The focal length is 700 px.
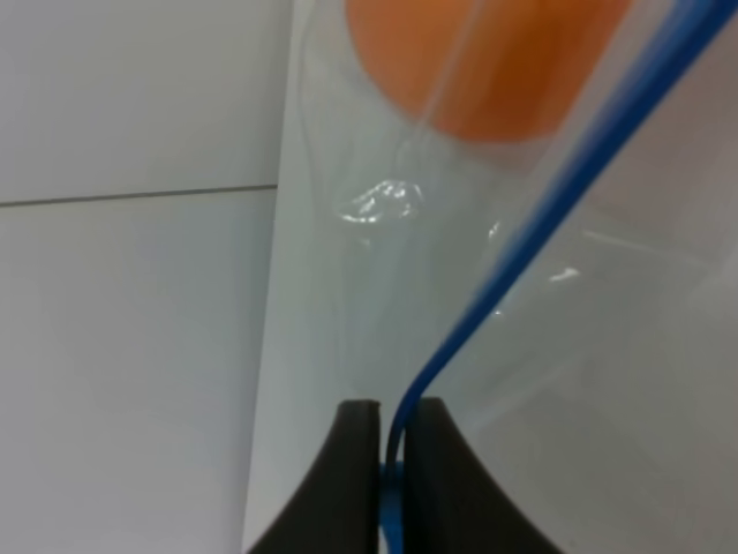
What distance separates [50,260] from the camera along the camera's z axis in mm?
418

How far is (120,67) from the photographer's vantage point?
328mm

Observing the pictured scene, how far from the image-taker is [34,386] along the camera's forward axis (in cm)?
46.1

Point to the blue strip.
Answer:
(542, 221)

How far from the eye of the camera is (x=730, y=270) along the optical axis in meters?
0.169

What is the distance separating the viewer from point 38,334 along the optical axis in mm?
444

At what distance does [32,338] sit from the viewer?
1.479 feet

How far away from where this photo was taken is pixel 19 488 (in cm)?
50.0
